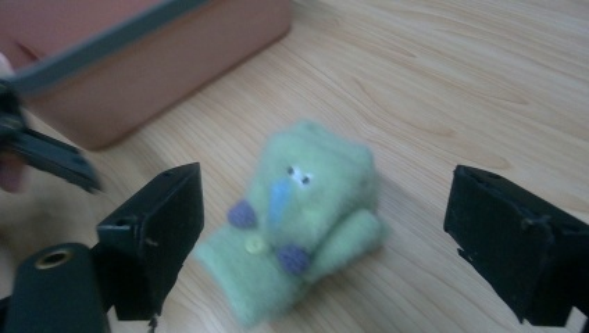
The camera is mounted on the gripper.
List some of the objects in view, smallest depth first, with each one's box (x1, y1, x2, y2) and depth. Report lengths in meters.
- green plush toy: [196, 121, 386, 326]; 0.162 m
- pink plastic bin: [0, 0, 290, 150]; 0.217 m

